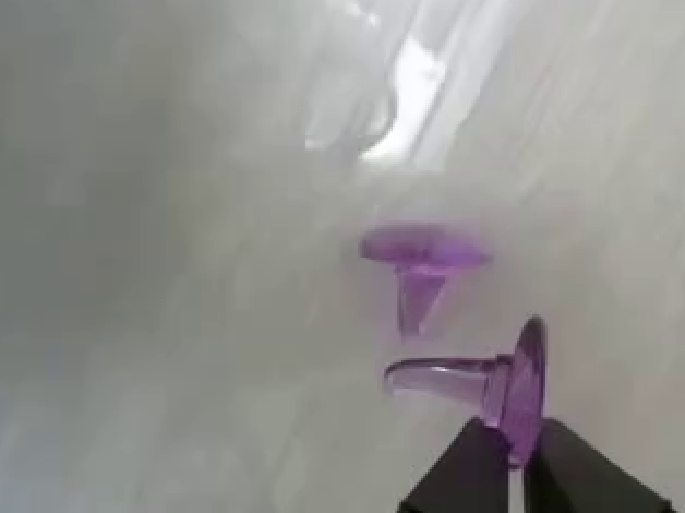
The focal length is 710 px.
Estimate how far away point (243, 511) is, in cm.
13.8
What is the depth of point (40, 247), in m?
0.115
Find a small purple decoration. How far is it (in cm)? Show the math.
Location: (428, 252)
Edge pixels: (378, 229), (439, 289)
Apparent size = sqrt((439 - 378)^2 + (289 - 229)^2) = 86 px
Actual size ≈ 1.7 cm
Depth = focal length * actual size / apparent size = 710 * 1.7 / 86 = 14.0 cm
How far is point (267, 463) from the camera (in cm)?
13.7
